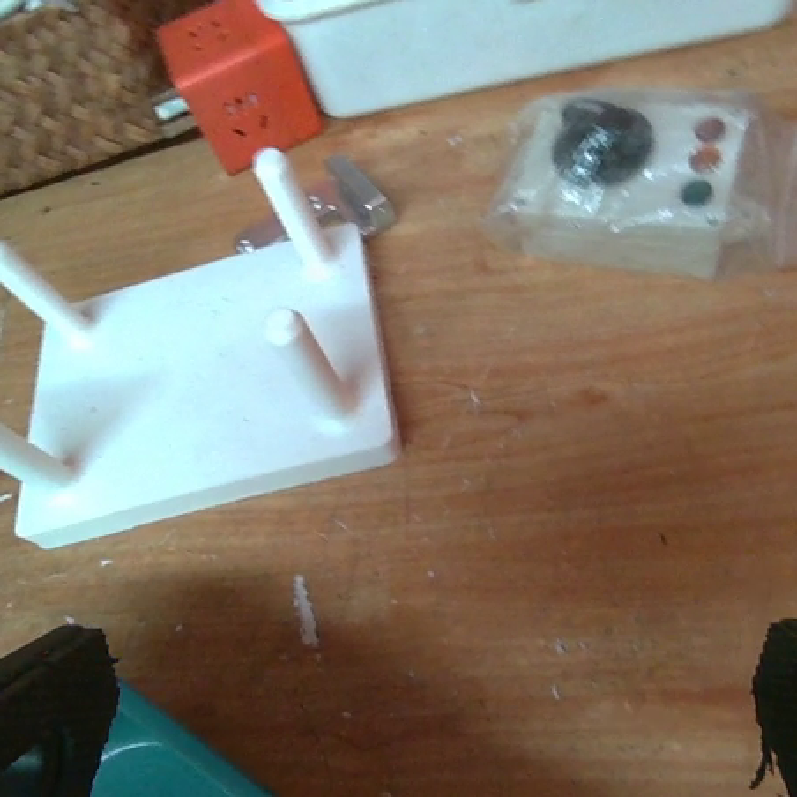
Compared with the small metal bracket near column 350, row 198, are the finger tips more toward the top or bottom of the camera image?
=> The finger tips are closer to the bottom edge than the small metal bracket near column 350, row 198.
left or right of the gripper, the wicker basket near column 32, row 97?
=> Hmm, left.
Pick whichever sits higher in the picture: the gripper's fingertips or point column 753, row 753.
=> The gripper's fingertips are higher in the picture.
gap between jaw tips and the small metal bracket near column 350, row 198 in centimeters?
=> Something like 27.0 cm.
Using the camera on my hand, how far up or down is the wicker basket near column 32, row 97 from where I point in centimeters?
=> Approximately 6.3 cm up.
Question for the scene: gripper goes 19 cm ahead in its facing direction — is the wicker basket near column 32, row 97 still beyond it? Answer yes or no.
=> Yes.
